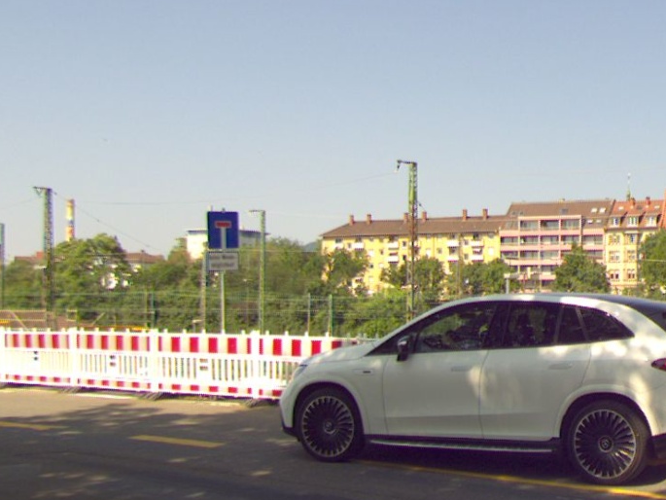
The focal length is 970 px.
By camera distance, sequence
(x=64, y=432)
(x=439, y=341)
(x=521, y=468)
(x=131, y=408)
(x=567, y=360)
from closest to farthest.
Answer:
(x=567, y=360) → (x=521, y=468) → (x=439, y=341) → (x=64, y=432) → (x=131, y=408)

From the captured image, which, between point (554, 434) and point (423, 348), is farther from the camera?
point (423, 348)

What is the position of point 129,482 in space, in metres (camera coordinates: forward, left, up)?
(9.56, 1.84, -2.11)

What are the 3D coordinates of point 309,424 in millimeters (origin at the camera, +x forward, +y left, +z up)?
(10051, 204, -1710)

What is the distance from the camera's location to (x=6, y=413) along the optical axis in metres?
15.3

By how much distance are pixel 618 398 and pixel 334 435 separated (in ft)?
10.1

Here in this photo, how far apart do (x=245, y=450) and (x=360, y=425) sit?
1652mm

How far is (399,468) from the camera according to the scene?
9.43m

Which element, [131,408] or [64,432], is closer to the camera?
[64,432]

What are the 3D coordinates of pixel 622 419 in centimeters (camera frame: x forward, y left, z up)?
(840, -262, -148)

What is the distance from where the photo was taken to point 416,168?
202ft

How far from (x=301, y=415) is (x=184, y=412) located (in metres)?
4.76

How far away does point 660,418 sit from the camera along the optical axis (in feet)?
26.2

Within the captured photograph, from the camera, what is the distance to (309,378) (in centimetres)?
1017

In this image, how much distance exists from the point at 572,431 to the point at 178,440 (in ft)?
17.0

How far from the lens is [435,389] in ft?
30.6

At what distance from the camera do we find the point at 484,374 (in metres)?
9.02

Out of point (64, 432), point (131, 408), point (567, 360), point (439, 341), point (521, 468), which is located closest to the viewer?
point (567, 360)

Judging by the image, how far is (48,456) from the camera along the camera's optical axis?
11167mm

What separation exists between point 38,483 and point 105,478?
1.88 ft

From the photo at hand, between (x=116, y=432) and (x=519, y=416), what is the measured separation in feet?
19.6

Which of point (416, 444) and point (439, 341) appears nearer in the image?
point (416, 444)

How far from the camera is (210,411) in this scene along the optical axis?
14.7 metres
